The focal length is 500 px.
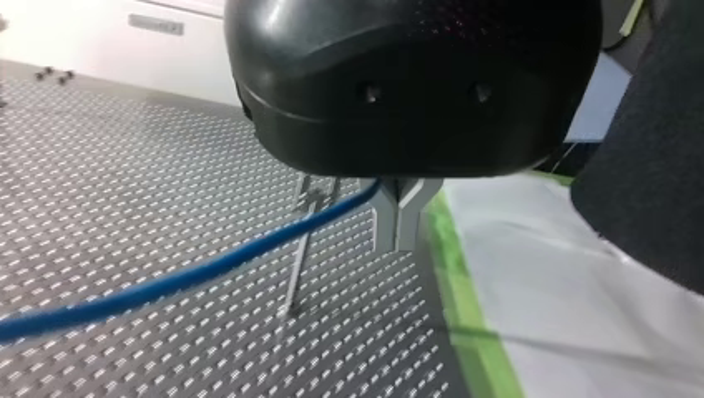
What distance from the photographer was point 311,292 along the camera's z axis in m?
0.47

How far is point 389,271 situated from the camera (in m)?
0.53

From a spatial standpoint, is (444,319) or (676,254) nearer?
(444,319)

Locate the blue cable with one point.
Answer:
(206, 269)

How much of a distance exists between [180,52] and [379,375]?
105.3 centimetres

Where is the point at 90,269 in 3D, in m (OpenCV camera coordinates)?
(-0.227, 0.047, 0.431)

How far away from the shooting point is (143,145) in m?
0.64

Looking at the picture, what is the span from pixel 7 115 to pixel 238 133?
28.0cm

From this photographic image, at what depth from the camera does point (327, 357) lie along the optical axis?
0.41 meters

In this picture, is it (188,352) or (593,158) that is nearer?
(188,352)

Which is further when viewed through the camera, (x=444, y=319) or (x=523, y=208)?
(x=523, y=208)

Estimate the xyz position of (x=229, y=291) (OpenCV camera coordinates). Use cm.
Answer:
(-11.3, 6.8, 44.8)

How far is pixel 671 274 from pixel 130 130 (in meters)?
0.76

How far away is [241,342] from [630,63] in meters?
1.09

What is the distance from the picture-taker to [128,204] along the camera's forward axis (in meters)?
0.52

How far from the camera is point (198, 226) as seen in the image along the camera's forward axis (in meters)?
0.52

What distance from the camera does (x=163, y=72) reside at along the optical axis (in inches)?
48.56

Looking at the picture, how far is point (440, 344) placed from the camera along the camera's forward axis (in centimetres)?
45.7
